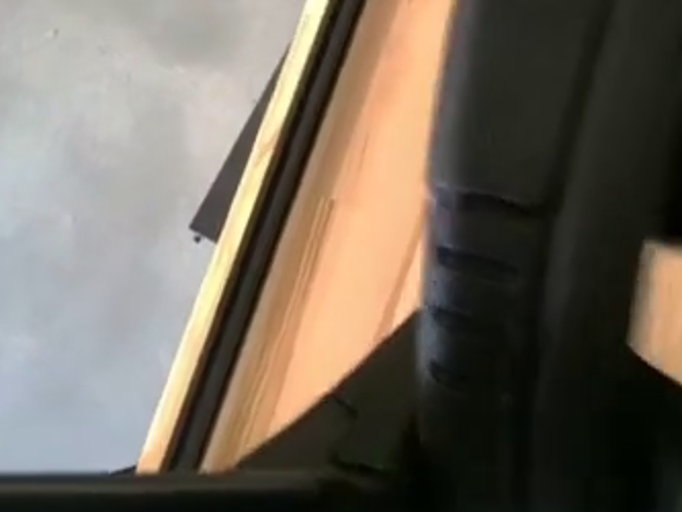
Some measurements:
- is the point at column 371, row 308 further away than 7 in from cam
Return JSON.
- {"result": true}
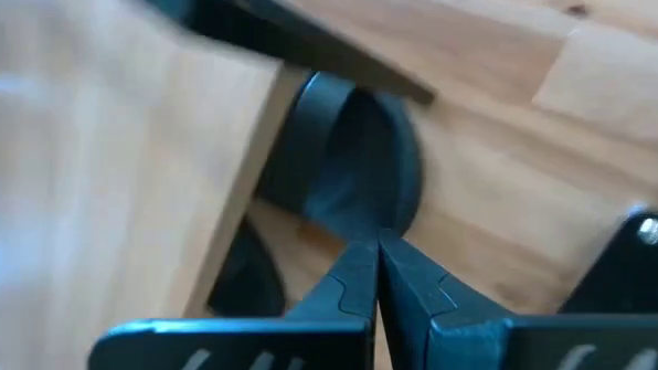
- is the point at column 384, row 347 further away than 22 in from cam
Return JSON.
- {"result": false}
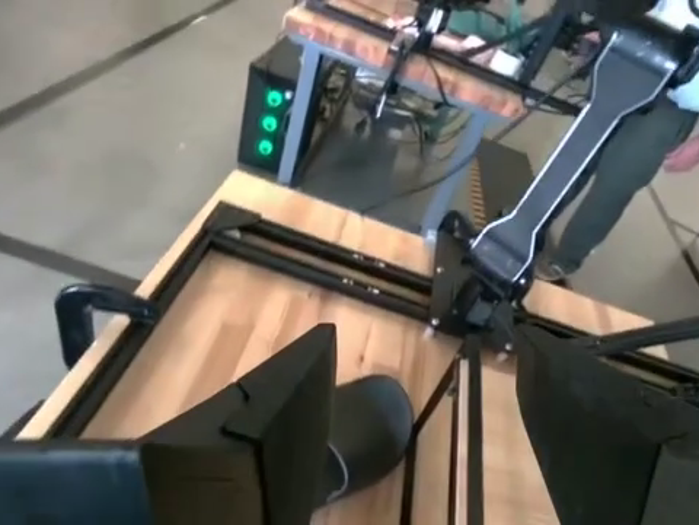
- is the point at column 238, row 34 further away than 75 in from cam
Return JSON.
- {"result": true}
